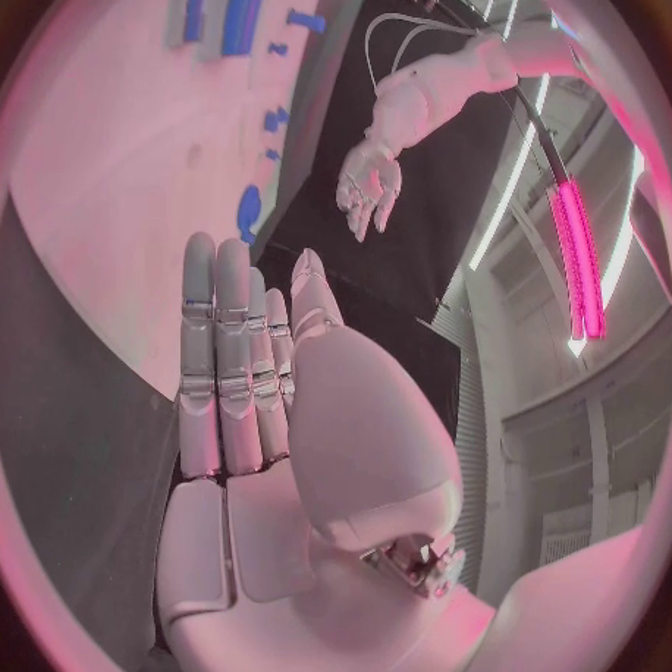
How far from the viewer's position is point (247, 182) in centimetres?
22.2

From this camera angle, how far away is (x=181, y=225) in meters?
0.13

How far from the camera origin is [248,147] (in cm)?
18.4

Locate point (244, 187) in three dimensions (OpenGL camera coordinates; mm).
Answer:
(-122, 161, -219)

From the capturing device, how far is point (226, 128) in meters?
0.13

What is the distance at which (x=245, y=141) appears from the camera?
17.2cm

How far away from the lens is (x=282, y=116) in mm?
219

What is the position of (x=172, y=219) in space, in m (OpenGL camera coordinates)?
(-0.132, 0.076, -0.116)

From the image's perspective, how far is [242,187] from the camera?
21.6 centimetres

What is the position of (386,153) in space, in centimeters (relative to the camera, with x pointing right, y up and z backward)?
(8.5, 24.1, -26.7)

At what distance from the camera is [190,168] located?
11.2 cm

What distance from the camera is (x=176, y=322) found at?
17.6 centimetres
